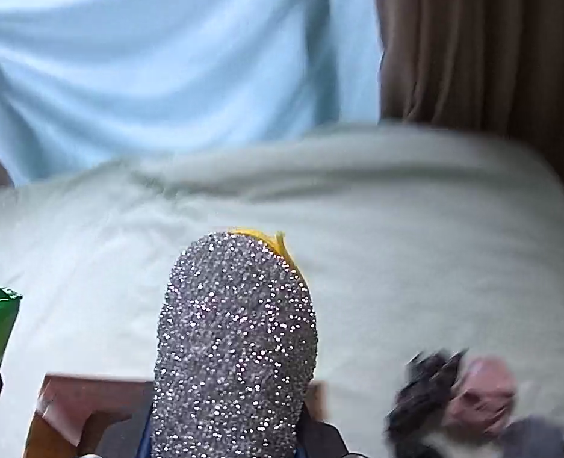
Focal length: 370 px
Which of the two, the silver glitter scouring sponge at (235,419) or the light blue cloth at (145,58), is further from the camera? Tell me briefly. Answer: The light blue cloth is further.
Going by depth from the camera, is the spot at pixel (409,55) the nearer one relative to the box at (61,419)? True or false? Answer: false
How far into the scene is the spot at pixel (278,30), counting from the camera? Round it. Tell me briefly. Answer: Roughly 30 inches.
